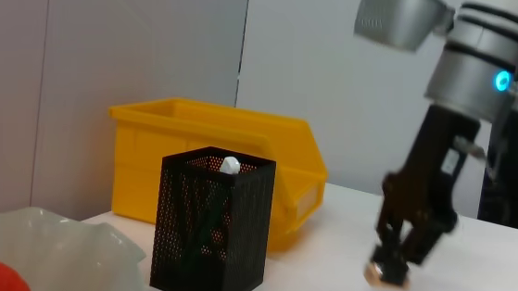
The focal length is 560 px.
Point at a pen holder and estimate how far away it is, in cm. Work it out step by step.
Pixel: (213, 213)
Edges: (157, 219), (267, 231)
Size in the image = sqrt((267 - 157)^2 + (231 - 219)^2) = 111 px
True size ≈ 9.4 cm
Distance = focal length * true size / size in the image = 560 * 9.4 / 111 = 47.4 cm
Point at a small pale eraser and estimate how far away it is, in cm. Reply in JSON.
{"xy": [230, 166], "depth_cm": 42.9}
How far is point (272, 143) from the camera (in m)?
0.685
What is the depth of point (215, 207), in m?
0.440
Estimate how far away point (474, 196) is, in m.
0.851
